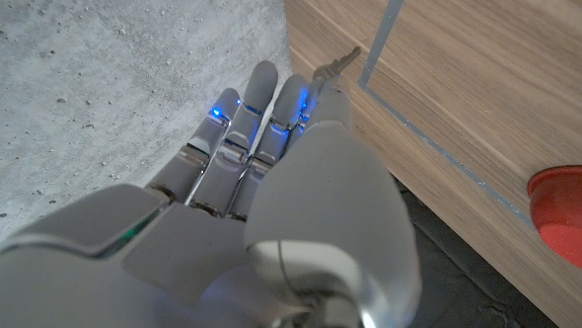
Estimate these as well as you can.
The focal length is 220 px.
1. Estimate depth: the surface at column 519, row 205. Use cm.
38.2 cm
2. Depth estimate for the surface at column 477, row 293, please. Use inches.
25.0 in
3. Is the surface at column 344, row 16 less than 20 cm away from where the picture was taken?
No
